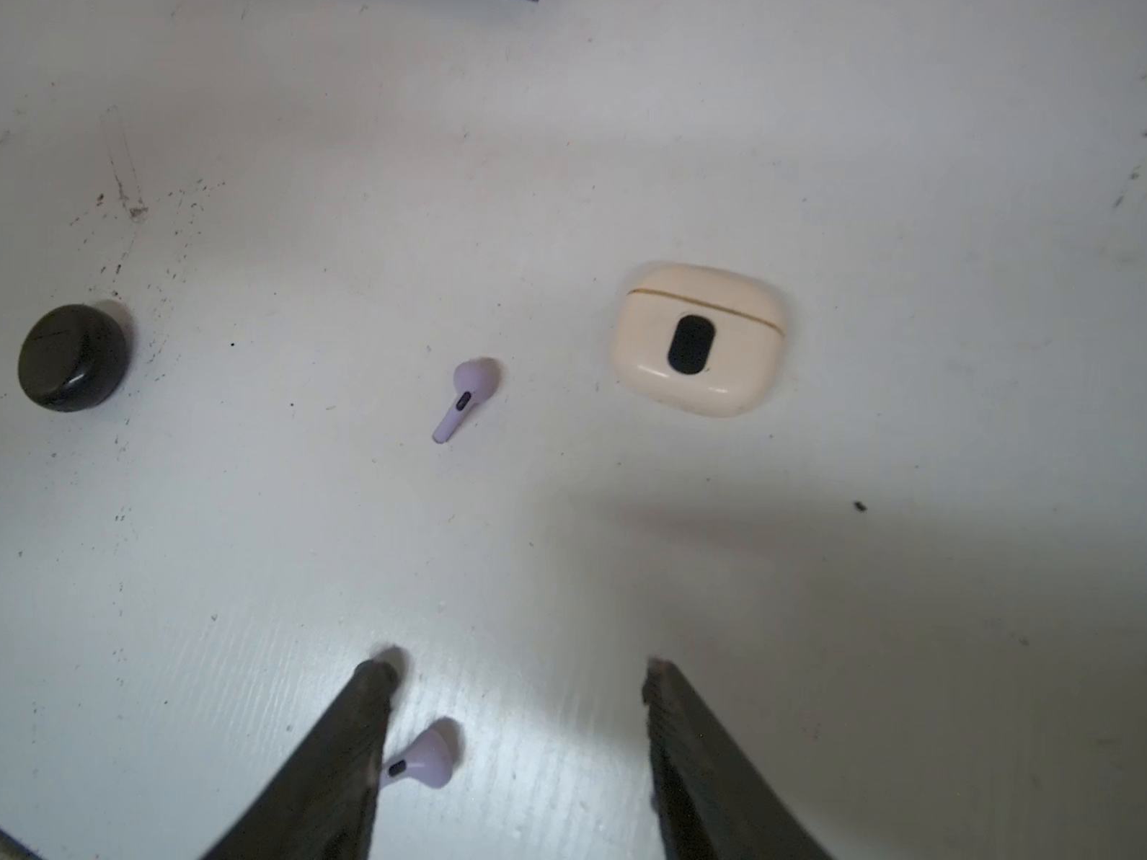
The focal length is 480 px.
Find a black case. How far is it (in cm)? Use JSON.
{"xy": [73, 358], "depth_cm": 22.3}
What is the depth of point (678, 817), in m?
0.08
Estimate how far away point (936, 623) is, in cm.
14.4
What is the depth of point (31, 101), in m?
0.31
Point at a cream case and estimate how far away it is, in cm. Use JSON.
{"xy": [699, 338], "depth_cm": 15.6}
